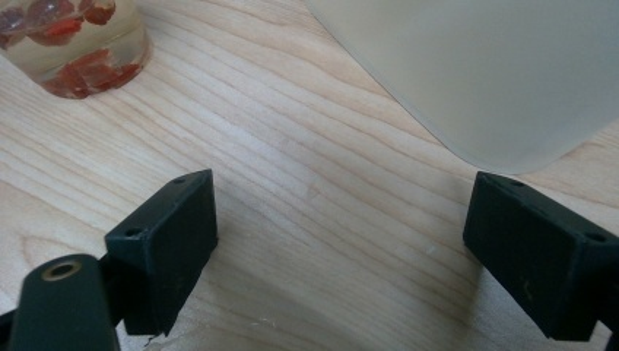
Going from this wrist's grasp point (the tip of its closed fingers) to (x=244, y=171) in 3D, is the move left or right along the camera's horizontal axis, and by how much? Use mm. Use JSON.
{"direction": "left", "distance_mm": 32}

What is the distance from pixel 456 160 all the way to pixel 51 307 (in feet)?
0.385

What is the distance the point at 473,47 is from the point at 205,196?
0.365 feet

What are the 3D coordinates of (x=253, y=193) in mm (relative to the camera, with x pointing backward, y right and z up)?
(-110, -19, -6)

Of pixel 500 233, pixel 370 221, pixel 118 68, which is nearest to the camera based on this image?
pixel 500 233

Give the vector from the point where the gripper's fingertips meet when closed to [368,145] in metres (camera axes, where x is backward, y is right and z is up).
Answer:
(-0.006, 0.013, 0.018)

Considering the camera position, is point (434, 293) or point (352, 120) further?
point (352, 120)

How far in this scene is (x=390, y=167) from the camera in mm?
114

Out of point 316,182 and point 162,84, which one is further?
point 162,84

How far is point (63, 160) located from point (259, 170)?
73mm

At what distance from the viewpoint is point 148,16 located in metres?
0.152

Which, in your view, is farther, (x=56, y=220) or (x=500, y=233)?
(x=56, y=220)

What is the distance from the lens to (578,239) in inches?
2.27

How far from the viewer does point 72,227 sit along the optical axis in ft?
0.343

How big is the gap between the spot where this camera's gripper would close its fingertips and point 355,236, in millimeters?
18

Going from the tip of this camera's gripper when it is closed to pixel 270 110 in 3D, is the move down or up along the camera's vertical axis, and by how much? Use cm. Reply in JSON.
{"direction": "up", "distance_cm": 3.2}

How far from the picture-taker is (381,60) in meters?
0.135

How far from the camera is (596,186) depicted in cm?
11.1

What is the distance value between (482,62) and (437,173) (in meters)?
0.047

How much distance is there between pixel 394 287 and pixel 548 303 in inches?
1.56

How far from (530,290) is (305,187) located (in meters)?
0.068

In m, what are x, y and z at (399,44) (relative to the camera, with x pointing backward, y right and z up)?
(-0.133, 0.038, 0.055)

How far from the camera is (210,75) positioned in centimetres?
13.5

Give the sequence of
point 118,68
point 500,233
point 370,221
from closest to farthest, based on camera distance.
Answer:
point 500,233
point 370,221
point 118,68

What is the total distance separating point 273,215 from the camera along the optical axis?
10.6 centimetres

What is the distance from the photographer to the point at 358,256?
0.326ft

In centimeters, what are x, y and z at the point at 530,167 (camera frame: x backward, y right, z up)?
(-11.3, 8.0, 0.3)
